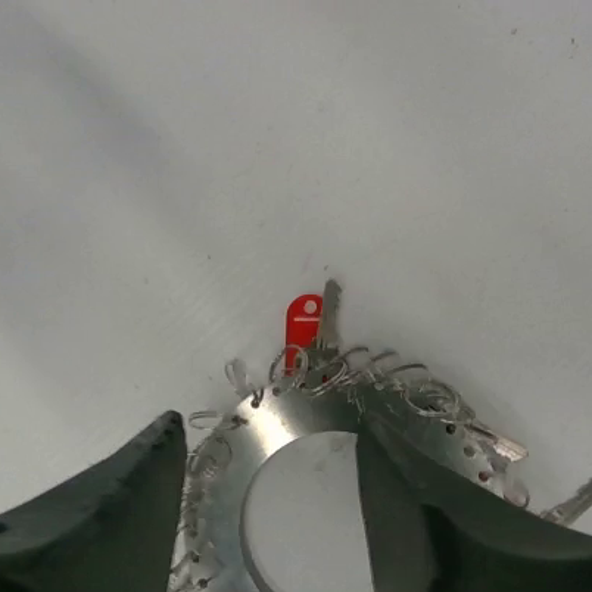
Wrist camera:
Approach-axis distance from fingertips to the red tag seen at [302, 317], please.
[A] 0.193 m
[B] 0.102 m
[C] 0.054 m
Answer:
[B] 0.102 m
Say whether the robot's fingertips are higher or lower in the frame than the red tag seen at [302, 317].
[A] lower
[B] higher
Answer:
[A] lower
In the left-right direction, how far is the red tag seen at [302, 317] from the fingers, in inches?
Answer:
Right: 0.5 in
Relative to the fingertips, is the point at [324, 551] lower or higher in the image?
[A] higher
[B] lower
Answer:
[B] lower
